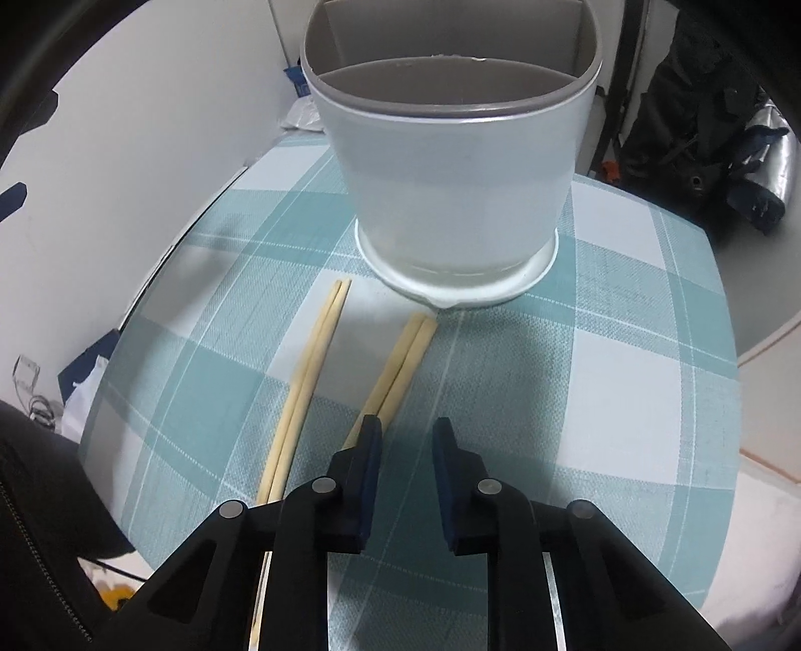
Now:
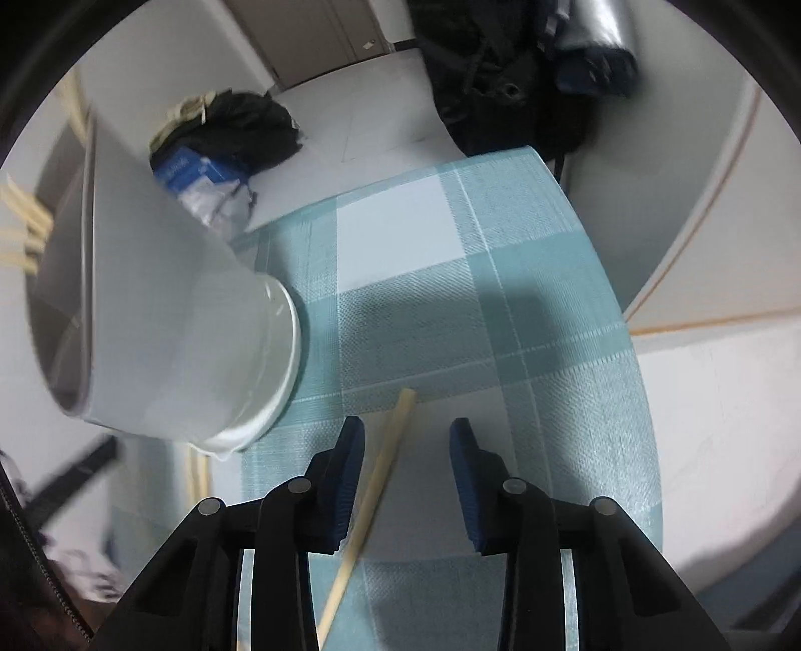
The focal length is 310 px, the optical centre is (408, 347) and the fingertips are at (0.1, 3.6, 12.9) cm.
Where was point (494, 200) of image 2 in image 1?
[682, 247]
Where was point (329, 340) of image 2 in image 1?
[566, 265]
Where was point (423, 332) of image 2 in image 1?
[639, 300]
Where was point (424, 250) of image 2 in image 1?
[640, 249]
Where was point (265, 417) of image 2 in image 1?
[502, 289]
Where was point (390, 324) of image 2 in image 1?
[617, 281]
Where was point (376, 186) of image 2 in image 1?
[603, 185]
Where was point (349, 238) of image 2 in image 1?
[584, 206]
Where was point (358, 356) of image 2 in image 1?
[592, 289]
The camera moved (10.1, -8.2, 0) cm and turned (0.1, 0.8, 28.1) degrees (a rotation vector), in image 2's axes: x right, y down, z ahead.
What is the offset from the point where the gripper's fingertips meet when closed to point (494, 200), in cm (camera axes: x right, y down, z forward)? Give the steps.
Same point in image 1: (682, 247)
Lens distortion: too large to triangulate
Depth ~ 16.5 cm
Right of the camera ~ 5.1 cm
Down from the camera ~ -8.8 cm
Offset = (right, down, depth) - fingertips = (5.1, -8.8, 16.5) - (0.1, 3.6, 12.9) = (5.0, -12.4, 3.6) cm
Between the fingers? no
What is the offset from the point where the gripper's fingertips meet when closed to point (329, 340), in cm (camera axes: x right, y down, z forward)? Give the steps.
Same point in image 1: (566, 265)
Lens distortion: too large to triangulate
Depth ~ 16.3 cm
Right of the camera = (x - centre x) * depth / focal length = (329 - 408) * 16.3 / 310 = -4.2 cm
Down from the camera = (y - centre y) * depth / focal length = (340 - 347) * 16.3 / 310 = -0.4 cm
Offset = (right, down, depth) - fingertips = (-4.2, -0.4, 16.3) - (0.1, 3.6, 12.9) = (-4.3, -4.0, 3.4) cm
Between the fingers? no
